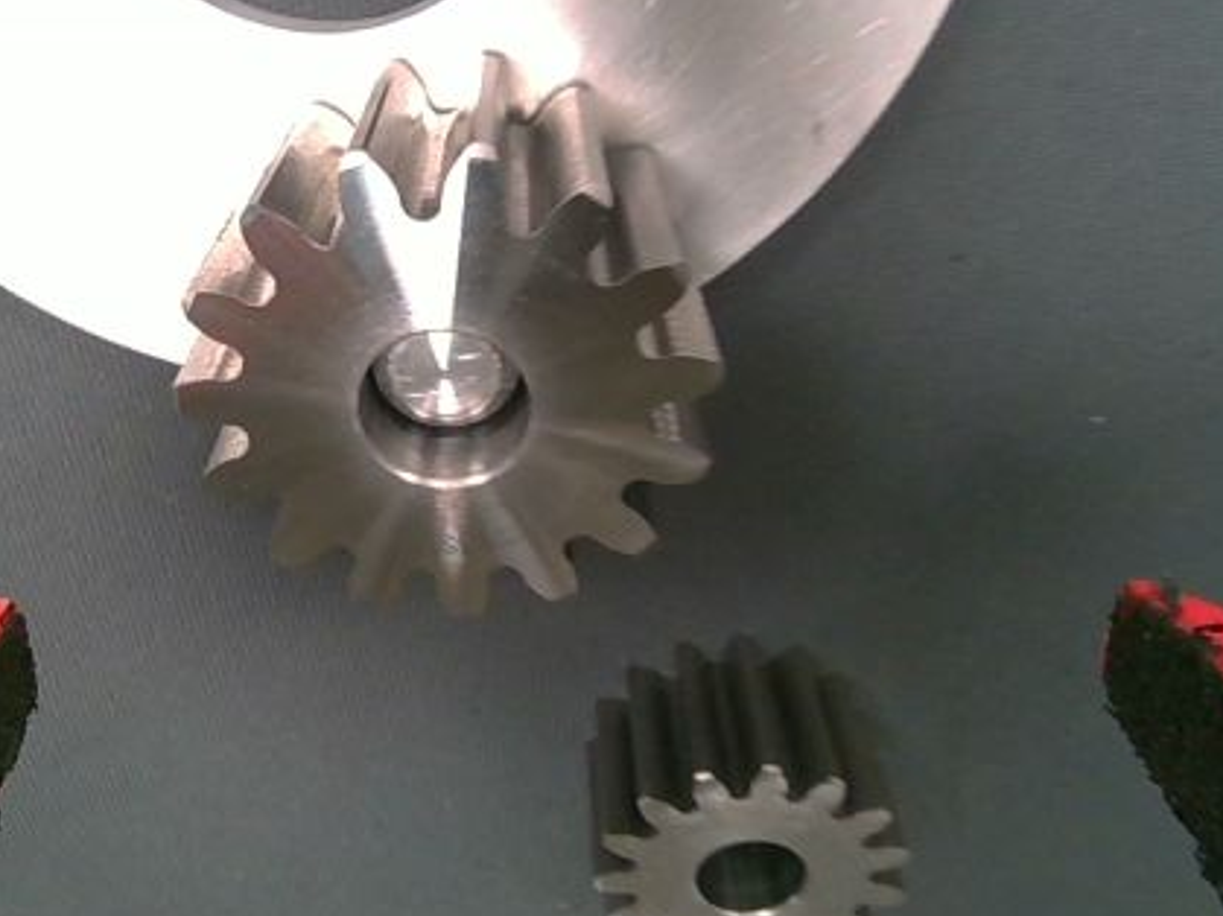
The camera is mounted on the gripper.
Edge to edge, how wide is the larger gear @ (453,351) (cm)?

4.5 centimeters

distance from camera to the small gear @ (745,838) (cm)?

15.1 centimeters

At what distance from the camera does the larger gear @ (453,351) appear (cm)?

10.8 centimeters

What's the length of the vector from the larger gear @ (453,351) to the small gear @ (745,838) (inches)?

3.5 inches

